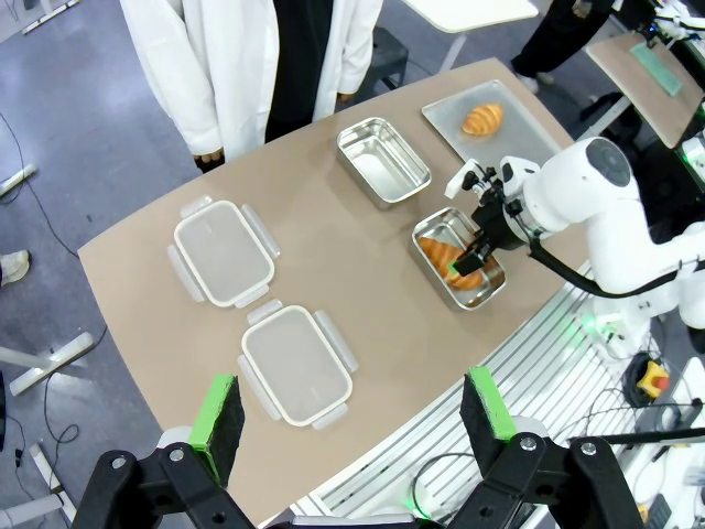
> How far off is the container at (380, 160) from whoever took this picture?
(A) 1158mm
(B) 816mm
B
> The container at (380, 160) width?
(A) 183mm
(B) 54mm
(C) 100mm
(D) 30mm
A
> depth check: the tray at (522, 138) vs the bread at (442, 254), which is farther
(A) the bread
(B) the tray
B
